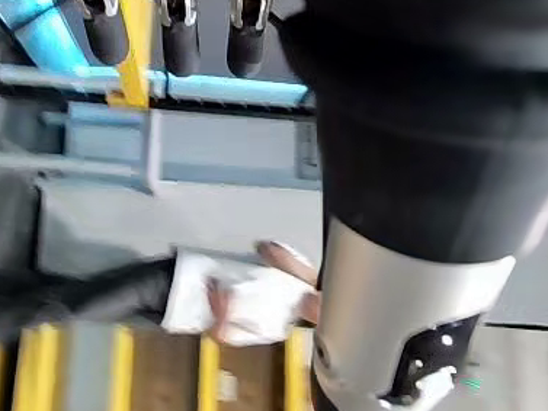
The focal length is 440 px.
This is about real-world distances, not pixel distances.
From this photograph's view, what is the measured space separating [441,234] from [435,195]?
0.037 ft

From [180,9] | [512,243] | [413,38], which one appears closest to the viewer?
[413,38]

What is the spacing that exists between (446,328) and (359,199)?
4.7 centimetres

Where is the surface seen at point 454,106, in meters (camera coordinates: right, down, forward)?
(0.028, -0.016, 0.072)

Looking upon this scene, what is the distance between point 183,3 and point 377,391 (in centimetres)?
13.6

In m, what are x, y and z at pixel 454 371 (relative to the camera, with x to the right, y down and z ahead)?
(0.051, 0.047, 0.134)

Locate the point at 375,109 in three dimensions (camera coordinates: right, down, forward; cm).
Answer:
(1.7, -1.7, 7.7)

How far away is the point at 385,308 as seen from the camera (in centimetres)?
11.7

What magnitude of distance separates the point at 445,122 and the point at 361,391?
0.105 metres

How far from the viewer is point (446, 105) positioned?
7.2cm

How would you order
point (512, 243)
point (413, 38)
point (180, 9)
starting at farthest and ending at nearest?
point (180, 9)
point (512, 243)
point (413, 38)

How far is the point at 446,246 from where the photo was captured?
0.314 ft

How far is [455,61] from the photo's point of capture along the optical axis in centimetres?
6.8

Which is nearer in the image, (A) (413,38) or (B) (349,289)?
(A) (413,38)

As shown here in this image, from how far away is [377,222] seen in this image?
9.8cm

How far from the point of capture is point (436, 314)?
0.114 metres

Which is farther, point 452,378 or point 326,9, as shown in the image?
point 452,378

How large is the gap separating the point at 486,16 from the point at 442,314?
0.076m

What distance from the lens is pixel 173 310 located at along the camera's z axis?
151.2 centimetres

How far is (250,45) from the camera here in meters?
0.142

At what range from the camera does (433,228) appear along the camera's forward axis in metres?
0.093

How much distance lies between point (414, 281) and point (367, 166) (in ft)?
0.109
